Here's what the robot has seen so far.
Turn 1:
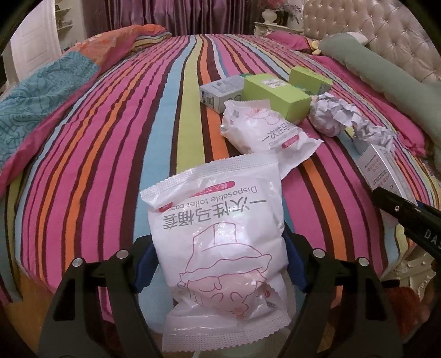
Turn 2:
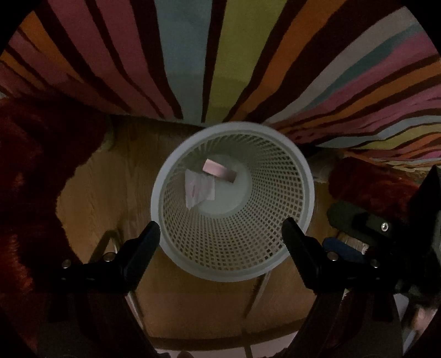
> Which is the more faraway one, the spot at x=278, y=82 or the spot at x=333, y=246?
the spot at x=333, y=246
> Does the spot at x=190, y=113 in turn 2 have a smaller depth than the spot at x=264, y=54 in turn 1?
yep
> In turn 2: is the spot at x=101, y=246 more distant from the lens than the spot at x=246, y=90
yep
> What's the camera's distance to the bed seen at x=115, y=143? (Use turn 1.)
roughly 19 centimeters
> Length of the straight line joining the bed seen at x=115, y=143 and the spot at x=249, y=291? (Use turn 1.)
roughly 22 centimeters
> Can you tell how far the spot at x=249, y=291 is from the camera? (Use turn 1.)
roughly 7 centimeters
